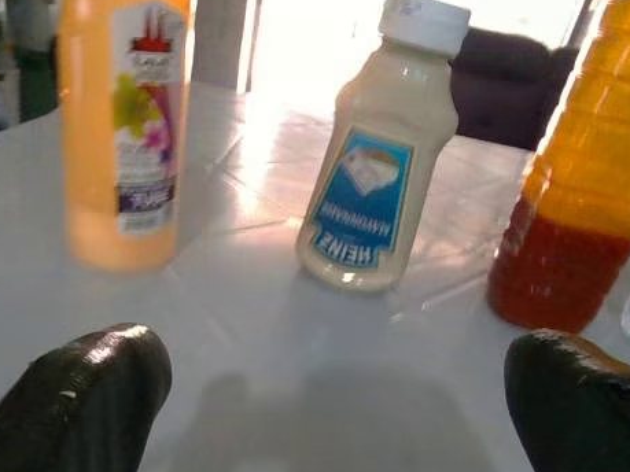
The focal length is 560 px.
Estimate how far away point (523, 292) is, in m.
0.303
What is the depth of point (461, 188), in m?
0.535
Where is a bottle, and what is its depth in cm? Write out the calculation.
Position in the image: (394, 110)
Opposite edges: (335, 125), (435, 159)
Span in the image = √((435 - 335)² + (159 - 125)²) = 106 px
True span ≈ 5.0 cm
Distance from the camera = focal length × true span / span in the image = 560 × 5.0 / 106 = 26.4 cm
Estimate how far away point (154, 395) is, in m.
0.100
